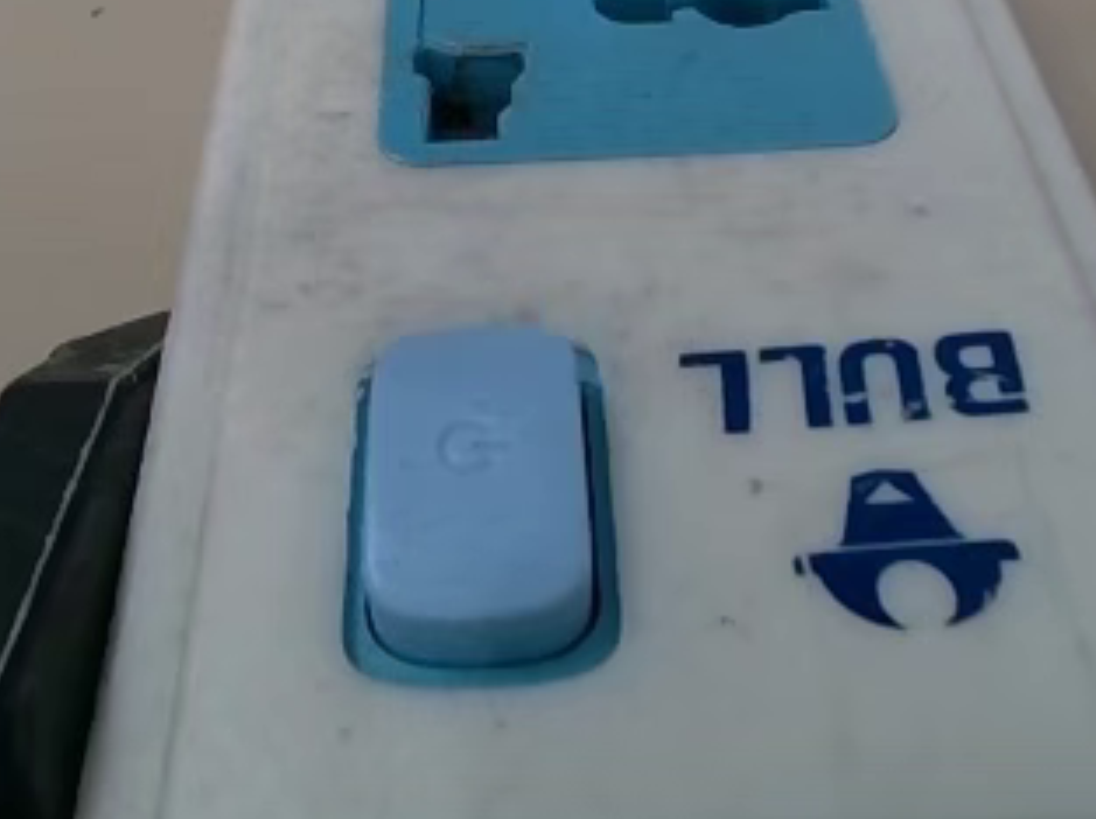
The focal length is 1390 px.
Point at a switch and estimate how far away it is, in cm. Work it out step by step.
Position in the image: (474, 467)
Endpoints: (476, 327), (476, 666)
Span in pixels = 666 - 327 = 339 px
Actual span ≈ 1.7 cm
Depth = focal length · actual span / span in pixels = 1390 · 1.7 / 339 = 7.0 cm
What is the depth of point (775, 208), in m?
0.08
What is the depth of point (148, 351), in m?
0.08
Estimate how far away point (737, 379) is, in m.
0.07
